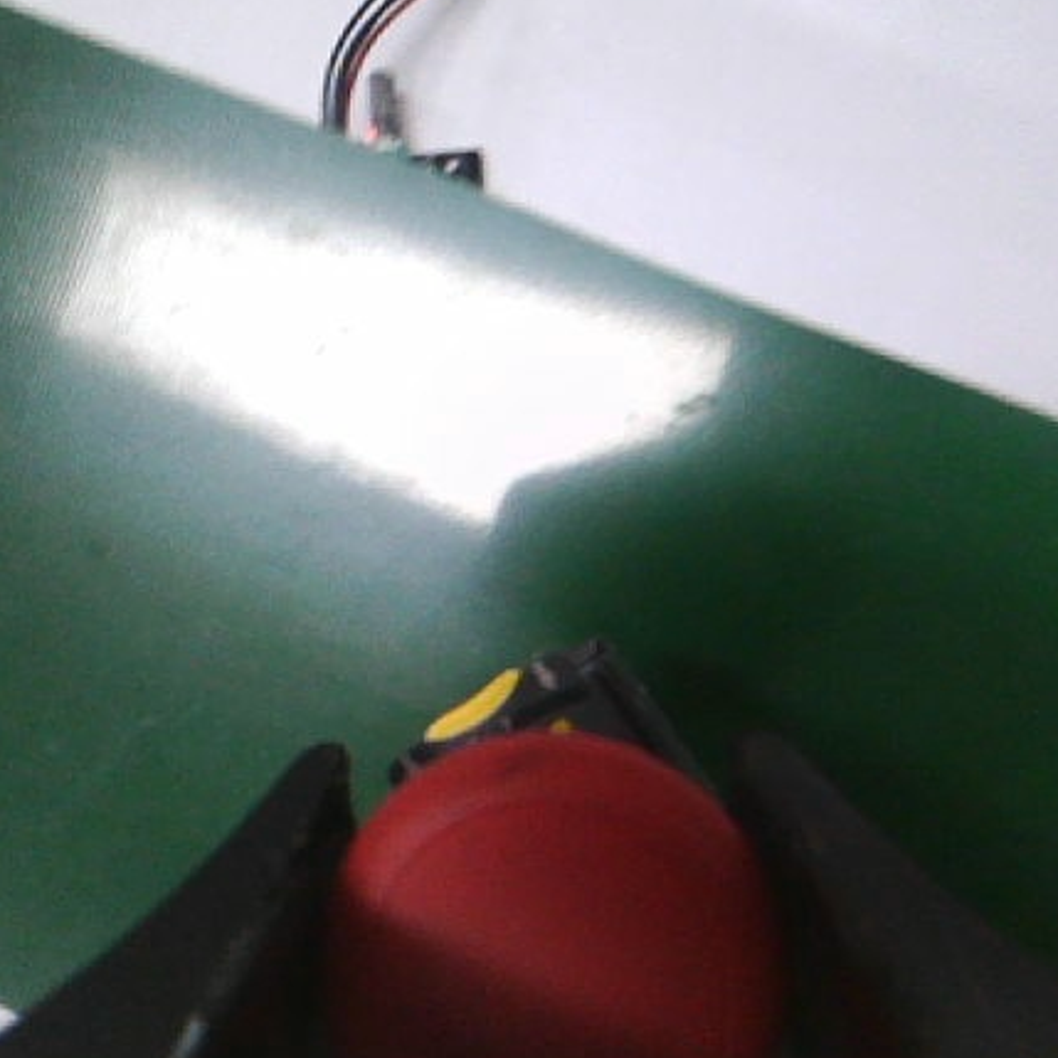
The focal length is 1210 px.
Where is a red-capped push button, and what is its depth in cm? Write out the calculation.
Position in the image: (558, 948)
Edges: (336, 882), (768, 882)
Span in the image = 768 - 336 = 432 px
Real span ≈ 3.3 cm
Depth = focal length × real span / span in the image = 1210 × 3.3 / 432 = 9.2 cm
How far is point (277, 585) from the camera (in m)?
0.20
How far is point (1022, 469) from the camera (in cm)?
19.0
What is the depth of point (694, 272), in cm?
26.6
